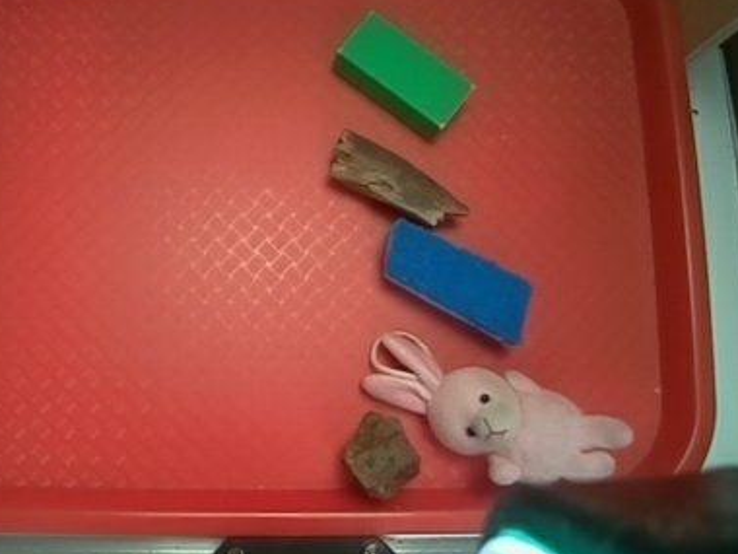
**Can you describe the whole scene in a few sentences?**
A red tray with a woven-looking texture holds a green block, a piece of wood, a blue sponge-like block, a pink plush bunny and a rough brown rock-like lump. The items sit in the middle and right of the tray, leaving the left side empty. A dark, blurry object with a teal glow pokes in at the bottom right.

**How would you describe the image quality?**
The image is slightly soft and grainy, with a patch of glare on the surface.

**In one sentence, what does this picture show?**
It shows a handful of small objects, including a soft toy and some blocks, lying on a red tray seen from above.

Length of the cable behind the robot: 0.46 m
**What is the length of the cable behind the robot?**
0.46 m

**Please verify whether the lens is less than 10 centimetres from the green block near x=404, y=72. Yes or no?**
No

